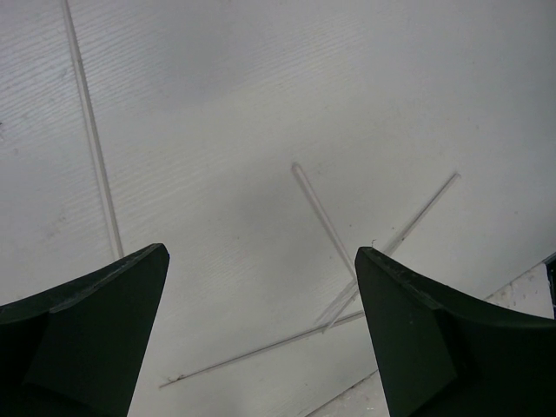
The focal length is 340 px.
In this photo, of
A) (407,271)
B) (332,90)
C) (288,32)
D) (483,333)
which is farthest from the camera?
(332,90)

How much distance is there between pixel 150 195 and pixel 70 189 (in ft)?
0.202

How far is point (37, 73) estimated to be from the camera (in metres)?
0.248

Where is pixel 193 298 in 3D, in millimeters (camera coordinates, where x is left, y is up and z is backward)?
(78, -81, -324)

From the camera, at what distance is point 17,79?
0.245m

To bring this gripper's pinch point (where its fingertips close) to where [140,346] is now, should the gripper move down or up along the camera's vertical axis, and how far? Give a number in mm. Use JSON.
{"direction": "down", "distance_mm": 31}

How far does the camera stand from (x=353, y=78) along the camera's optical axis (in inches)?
12.51

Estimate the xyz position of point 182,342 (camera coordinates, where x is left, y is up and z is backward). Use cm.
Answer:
(9.1, -12.7, -33.2)

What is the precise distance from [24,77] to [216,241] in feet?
0.635

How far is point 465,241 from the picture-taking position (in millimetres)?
406

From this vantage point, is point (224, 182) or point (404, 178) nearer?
point (224, 182)

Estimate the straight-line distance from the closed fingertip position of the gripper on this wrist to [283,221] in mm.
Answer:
183

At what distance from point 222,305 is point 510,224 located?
36.5 cm

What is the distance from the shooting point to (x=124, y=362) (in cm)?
10.8

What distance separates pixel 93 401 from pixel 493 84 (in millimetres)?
440

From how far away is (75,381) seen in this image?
8.2 cm

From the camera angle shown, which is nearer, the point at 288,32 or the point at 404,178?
the point at 288,32

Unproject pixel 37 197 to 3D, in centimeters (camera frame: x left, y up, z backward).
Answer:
(18.8, 1.3, -26.7)

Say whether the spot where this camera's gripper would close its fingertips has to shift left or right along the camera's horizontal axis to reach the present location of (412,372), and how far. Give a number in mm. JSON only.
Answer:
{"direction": "right", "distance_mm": 43}

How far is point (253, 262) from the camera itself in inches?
13.12

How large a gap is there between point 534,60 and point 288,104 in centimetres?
29.2

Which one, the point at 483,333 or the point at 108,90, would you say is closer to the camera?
the point at 483,333

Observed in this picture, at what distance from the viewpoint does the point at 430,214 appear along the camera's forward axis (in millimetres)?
381

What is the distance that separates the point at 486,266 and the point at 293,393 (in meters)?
0.288

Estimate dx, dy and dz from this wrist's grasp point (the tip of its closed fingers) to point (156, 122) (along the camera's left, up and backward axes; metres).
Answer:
(0.092, 0.092, -0.129)

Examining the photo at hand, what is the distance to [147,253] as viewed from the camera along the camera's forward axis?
12.9cm

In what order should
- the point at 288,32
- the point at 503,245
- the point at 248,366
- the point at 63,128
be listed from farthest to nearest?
the point at 503,245
the point at 248,366
the point at 288,32
the point at 63,128
